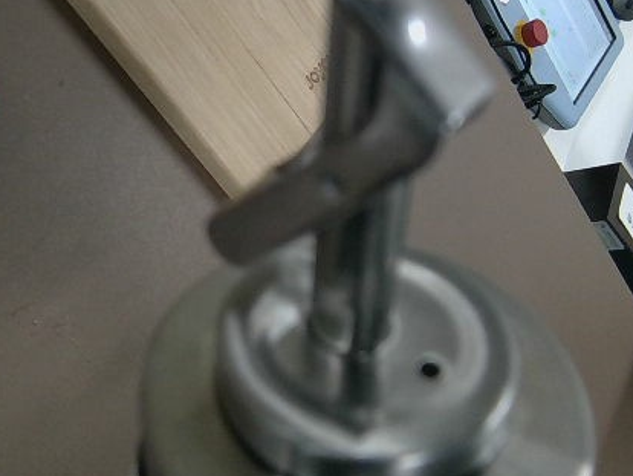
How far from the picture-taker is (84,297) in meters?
0.335

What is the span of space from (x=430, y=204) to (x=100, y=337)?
0.884 feet

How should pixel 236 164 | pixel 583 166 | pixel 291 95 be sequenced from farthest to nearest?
pixel 583 166, pixel 291 95, pixel 236 164

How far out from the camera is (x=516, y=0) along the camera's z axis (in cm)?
76.4

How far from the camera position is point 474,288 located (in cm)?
17.4

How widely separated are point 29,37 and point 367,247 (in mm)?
257

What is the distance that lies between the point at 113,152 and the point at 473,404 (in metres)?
0.255

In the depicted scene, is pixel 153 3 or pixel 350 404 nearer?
pixel 350 404

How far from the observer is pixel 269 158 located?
1.311 ft

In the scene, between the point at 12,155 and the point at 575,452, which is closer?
the point at 575,452

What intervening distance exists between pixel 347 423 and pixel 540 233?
50.1cm

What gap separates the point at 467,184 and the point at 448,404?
1.371 feet

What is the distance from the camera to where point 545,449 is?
15.4 centimetres

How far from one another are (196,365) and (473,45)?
18.75 inches

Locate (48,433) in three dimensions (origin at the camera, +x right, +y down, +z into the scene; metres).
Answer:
(-0.122, 0.089, 0.318)

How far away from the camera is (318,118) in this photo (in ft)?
1.440

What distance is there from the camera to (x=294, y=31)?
1.382 ft

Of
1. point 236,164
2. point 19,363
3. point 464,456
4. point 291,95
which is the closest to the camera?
point 464,456

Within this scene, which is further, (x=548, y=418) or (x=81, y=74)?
(x=81, y=74)

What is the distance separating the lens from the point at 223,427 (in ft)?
0.504

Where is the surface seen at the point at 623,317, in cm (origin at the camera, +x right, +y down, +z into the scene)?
(28.3, 7.3, 69.1)

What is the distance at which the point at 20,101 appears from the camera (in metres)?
0.321

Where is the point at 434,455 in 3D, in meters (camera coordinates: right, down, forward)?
(0.023, 0.042, 0.144)
